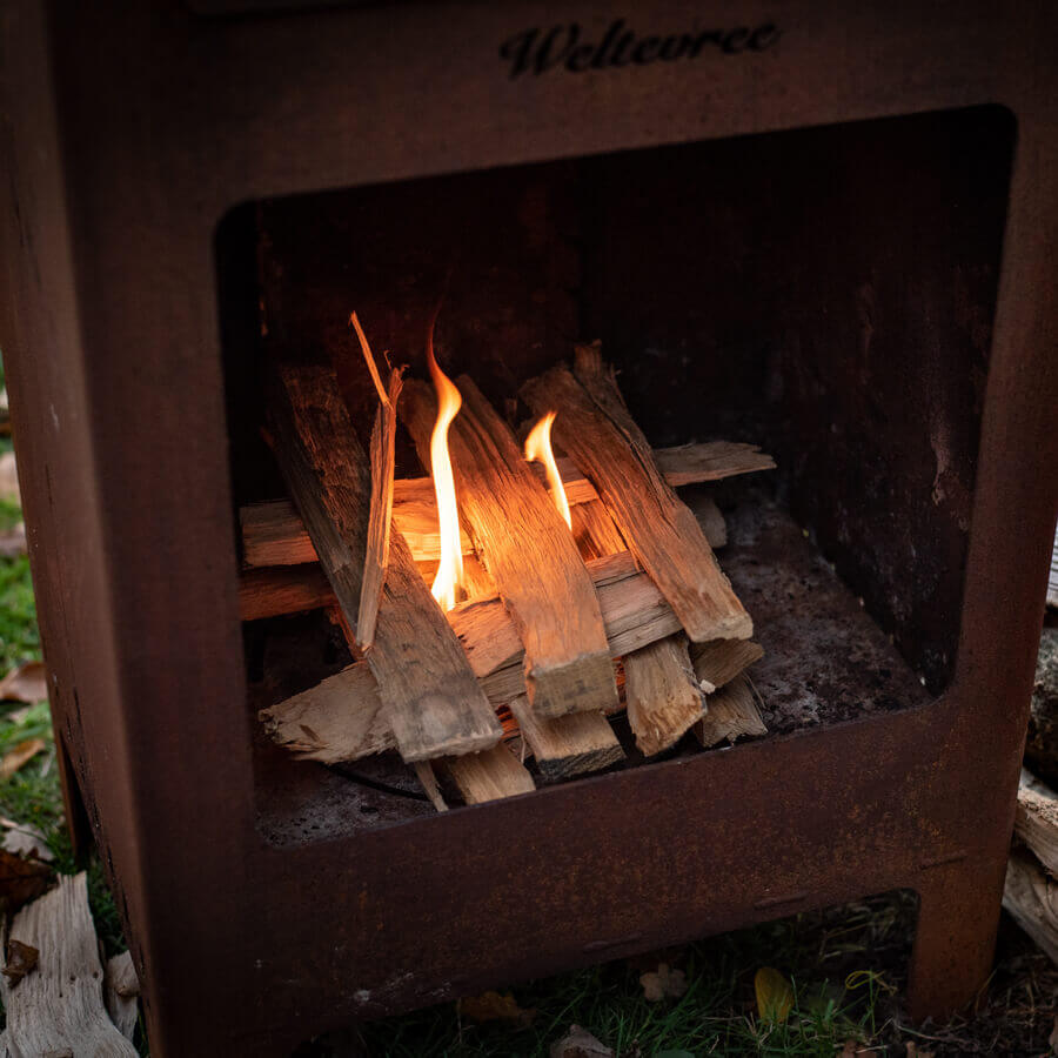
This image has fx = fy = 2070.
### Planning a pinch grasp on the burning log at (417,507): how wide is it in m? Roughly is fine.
About 0.05 meters across.

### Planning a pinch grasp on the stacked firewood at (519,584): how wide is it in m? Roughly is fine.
About 0.27 meters across.

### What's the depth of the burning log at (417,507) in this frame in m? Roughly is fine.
Roughly 1.09 meters.

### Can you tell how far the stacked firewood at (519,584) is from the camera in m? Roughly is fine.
1.03 meters from the camera.

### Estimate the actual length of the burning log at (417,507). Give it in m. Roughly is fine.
Best guess, 0.28 meters.

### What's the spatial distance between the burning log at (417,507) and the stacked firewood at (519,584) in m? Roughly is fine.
Just about 0.09 meters.

